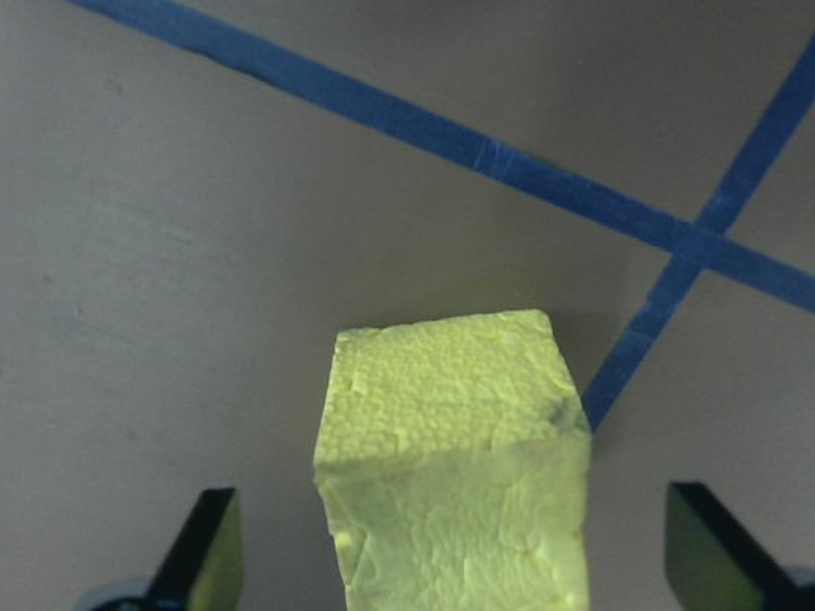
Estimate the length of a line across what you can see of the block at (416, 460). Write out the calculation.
Real span ≈ 5.8 cm
Opposite edges: (315, 460), (589, 460)
Span in the image = 589 - 315 = 274 px
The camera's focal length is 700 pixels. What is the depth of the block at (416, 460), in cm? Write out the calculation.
Depth = focal length · real span / span in the image = 700 · 5.8 / 274 = 14.8 cm
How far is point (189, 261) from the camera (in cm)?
19.2
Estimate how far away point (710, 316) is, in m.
0.199
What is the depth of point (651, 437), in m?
0.215
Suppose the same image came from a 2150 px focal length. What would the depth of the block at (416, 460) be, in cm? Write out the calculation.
Depth = focal length · real span / span in the image = 2150 · 5.8 / 274 = 45.5 cm
